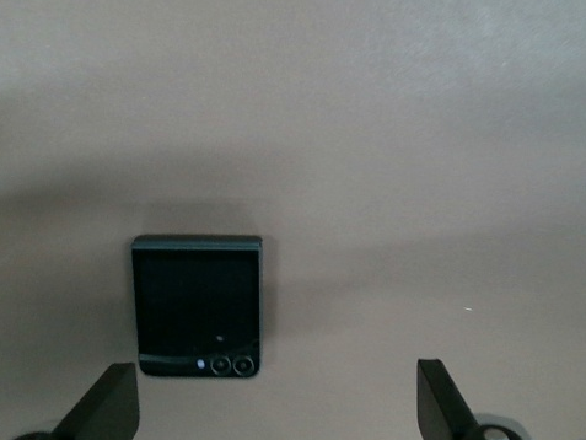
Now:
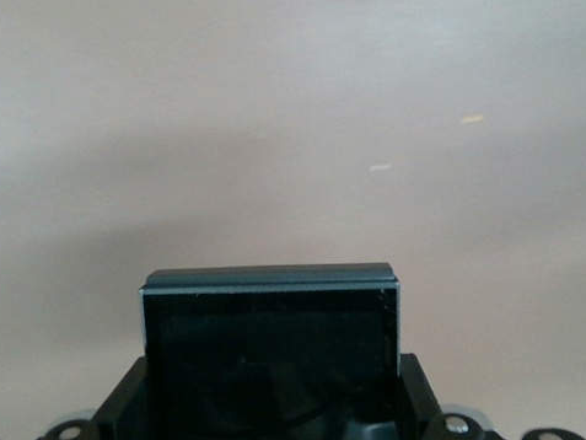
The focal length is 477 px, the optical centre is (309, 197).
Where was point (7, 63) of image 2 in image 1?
out of view
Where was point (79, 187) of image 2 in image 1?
[348, 67]
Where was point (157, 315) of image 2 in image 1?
moved
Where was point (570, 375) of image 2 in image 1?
out of view
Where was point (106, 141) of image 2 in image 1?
[398, 4]
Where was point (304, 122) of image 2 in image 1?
out of view
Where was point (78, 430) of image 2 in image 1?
on the gripper
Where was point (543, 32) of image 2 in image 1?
out of view
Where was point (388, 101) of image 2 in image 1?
out of view
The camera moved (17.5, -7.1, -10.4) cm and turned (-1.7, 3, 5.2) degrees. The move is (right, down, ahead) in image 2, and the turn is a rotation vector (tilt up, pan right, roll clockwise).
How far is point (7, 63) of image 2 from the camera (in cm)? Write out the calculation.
Match in image 1: out of view, so can't triangulate
Depth ≈ 33.4 cm
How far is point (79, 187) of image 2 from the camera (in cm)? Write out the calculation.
Match in image 1: (348, 67)
Lens distortion: small
Without the rotation = (348, 67) rotated by (1.7, -3, -5.2) degrees = (311, 50)
Shift in x = 311 − 79 = 232 px
Pixels from centre = 311 − 309 = 2 px
Depth = (focal length × move right − pixels from centre × move ahead) ÷ shift = (477 × 17.5 − 2 × (-10.4)) ÷ 232 = (8347.5 − (-20.8)) ÷ 232 = 8368.3 ÷ 232 = 36.1 cm
